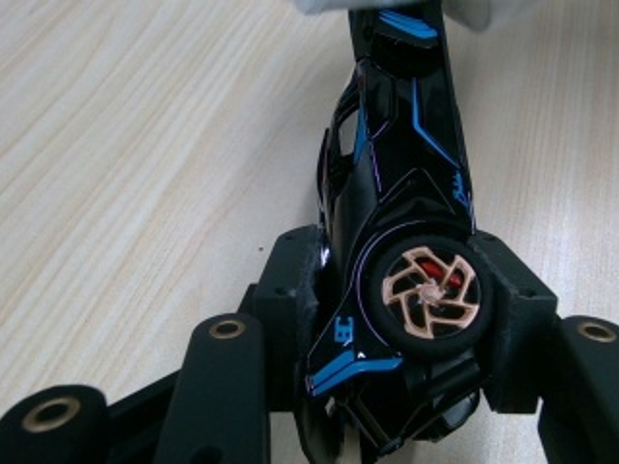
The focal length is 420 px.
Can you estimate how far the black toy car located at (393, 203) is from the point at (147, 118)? My estimate is 14.8 cm.
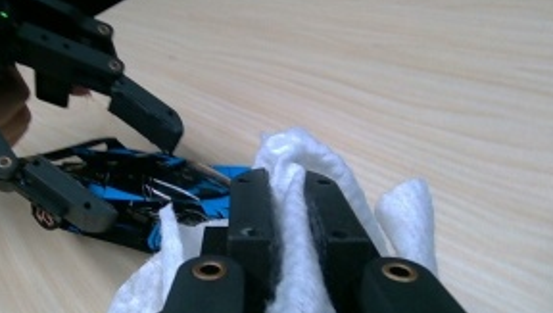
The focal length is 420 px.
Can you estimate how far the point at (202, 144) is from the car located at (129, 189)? My estimate is 8.5 cm.
